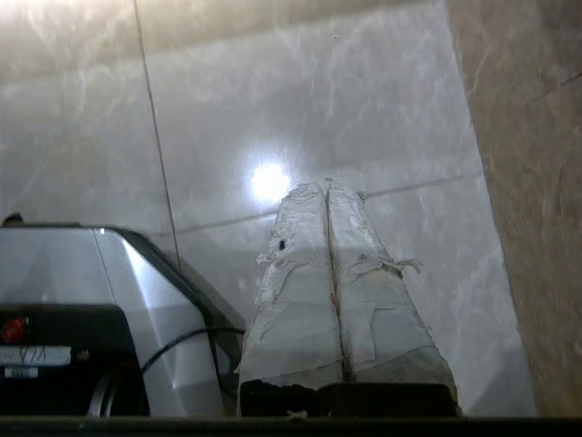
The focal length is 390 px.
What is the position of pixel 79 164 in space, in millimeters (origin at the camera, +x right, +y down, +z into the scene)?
(-387, -99, 712)

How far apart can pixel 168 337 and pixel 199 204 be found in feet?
0.98

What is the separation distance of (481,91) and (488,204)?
196 millimetres

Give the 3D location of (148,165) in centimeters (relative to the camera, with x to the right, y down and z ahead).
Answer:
(-26.0, -9.6, 71.1)

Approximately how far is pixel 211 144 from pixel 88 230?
31.1 cm

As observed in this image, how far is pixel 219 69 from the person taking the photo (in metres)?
0.72

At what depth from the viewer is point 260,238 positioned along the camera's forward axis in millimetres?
707

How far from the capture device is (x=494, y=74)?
620 millimetres

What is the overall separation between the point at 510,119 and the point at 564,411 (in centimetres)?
46.4

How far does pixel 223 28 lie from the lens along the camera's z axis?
72.7cm

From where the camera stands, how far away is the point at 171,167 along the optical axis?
71.1cm

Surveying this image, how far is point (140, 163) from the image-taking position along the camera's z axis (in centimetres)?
71.2

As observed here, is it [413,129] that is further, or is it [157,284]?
[413,129]

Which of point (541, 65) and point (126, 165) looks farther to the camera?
point (126, 165)

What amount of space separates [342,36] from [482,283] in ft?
1.69

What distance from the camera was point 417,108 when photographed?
0.71 metres

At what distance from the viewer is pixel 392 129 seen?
2.336 feet

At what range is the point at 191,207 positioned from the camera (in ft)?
2.32

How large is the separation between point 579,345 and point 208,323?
513 mm

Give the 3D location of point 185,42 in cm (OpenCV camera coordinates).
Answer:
(-19.6, -32.7, 72.6)

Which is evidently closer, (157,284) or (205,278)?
(157,284)
